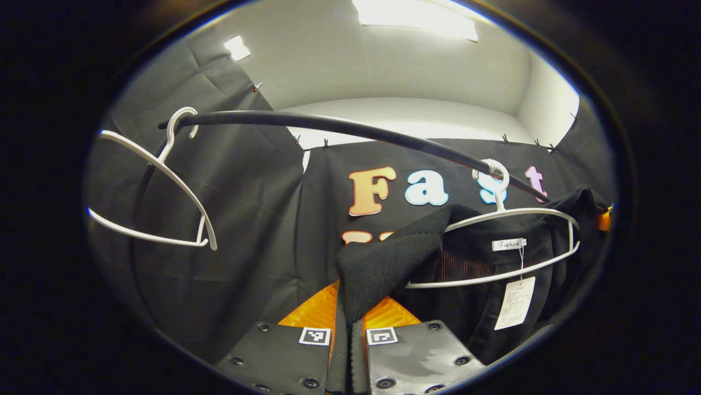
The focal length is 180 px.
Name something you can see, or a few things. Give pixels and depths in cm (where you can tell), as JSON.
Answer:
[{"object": "black clothes rail", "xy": [340, 125], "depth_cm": 17.3}, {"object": "white hanger", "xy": [501, 213]}, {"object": "white paper tag", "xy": [514, 303]}, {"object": "black ribbed knit garment", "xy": [383, 263]}]

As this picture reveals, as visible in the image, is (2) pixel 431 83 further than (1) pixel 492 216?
Yes

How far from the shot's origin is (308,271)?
86.3cm

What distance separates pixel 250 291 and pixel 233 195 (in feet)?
1.655

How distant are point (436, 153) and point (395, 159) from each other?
2.954ft

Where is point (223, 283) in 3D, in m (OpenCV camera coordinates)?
(-0.509, 0.381, 0.485)

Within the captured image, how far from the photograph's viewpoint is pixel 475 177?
0.716 feet

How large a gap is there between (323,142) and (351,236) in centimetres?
88.9

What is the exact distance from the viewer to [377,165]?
106.3cm

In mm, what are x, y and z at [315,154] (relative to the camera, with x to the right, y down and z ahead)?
(-264, -388, 1269)

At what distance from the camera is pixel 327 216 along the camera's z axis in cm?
101.2

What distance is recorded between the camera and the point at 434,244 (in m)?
0.136

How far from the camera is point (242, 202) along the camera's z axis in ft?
2.222

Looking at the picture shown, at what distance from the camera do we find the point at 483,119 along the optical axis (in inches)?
48.74

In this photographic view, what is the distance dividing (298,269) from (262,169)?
63.9cm

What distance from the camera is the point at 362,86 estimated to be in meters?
1.466

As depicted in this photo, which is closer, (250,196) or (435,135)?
(250,196)

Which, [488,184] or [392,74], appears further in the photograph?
[392,74]
